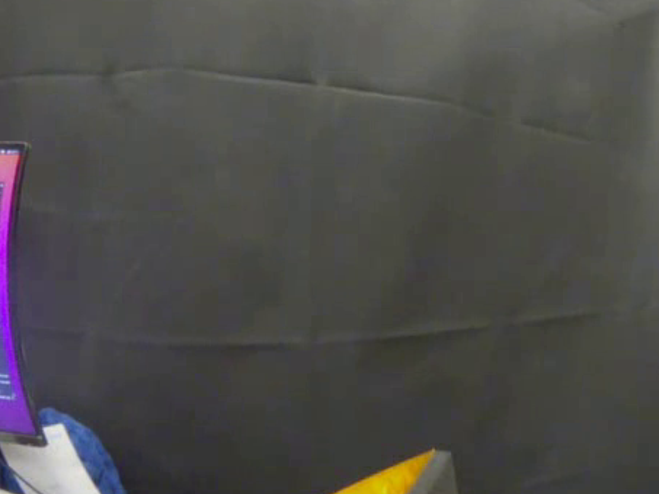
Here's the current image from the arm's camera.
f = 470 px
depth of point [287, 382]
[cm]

It's roughly 62.7 cm from the lens.

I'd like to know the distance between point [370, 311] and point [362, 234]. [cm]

Somewhere around 12.4 cm.

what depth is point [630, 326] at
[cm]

That's 79.1 cm.

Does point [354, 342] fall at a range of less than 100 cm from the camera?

yes

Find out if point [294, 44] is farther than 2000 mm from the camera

no

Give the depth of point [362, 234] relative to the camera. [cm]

66.5 cm, roughly.

